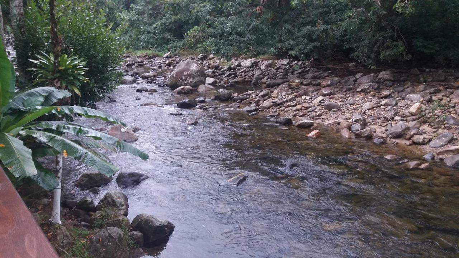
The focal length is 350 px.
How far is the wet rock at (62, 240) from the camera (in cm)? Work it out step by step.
Endpoints: (65, 227), (60, 253)
True span: about 31.2 cm
Span in the image = sqrt((65 - 60)^2 + (253 - 227)^2) = 26 px
Depth = focal length * true span / span in the image = 350 * 31.2 / 26 = 420.0 cm
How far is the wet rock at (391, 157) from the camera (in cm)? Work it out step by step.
Endpoints: (383, 157), (398, 157)
True span: about 32.7 cm
Span in the image = 398 - 383 = 15 px
Depth = focal length * true span / span in the image = 350 * 32.7 / 15 = 763.0 cm
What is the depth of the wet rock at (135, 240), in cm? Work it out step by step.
Endpoints: (137, 230), (137, 247)
True span: about 22.5 cm
Span in the image = 247 - 230 = 17 px
Depth = focal length * true span / span in the image = 350 * 22.5 / 17 = 463.2 cm
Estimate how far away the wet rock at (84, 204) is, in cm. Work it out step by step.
Endpoints: (75, 204), (96, 208)
True span: about 31.9 cm
Span in the image = sqrt((96 - 75)^2 + (208 - 204)^2) = 21 px
Depth = focal length * true span / span in the image = 350 * 31.9 / 21 = 531.7 cm
